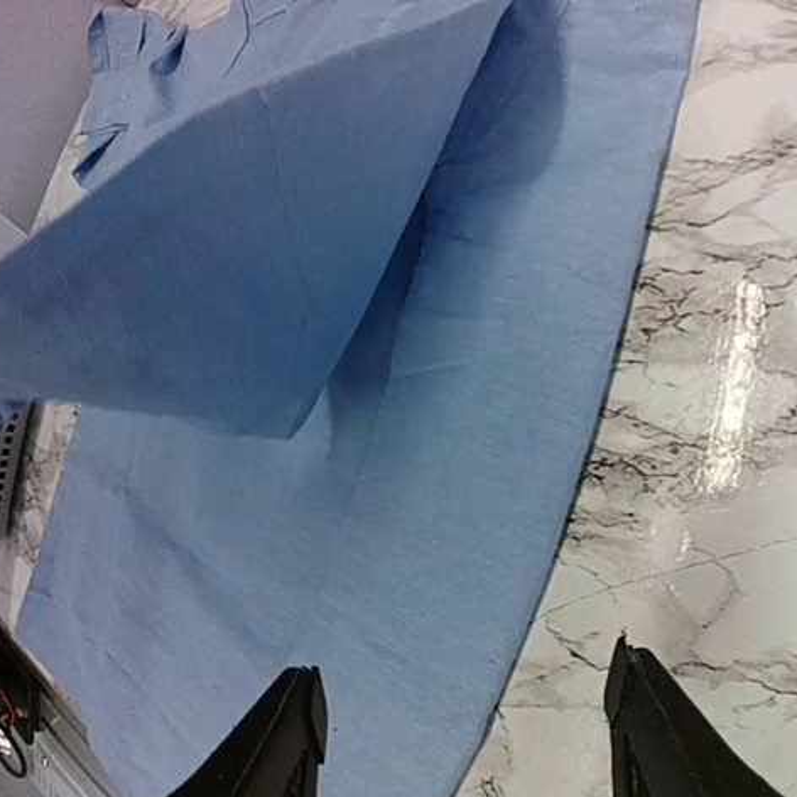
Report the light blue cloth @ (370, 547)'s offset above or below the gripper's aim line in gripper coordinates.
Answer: 7.0cm down
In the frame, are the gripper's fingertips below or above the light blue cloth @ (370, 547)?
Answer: below
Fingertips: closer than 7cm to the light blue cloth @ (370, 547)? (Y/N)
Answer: N
